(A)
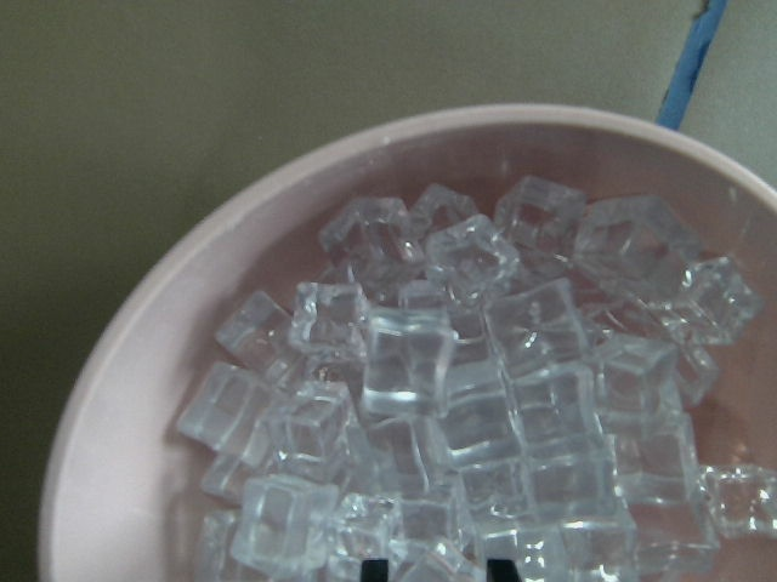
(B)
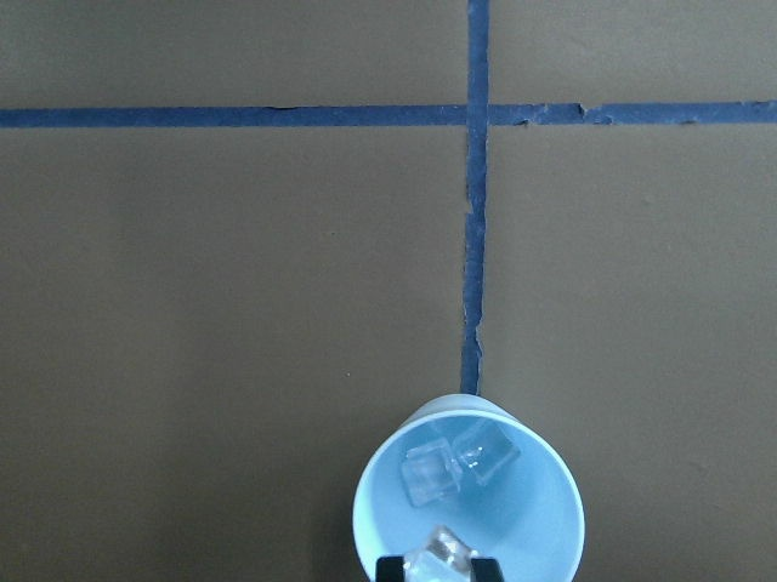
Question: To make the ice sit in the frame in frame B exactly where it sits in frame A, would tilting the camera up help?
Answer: no

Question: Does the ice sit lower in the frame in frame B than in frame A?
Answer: yes

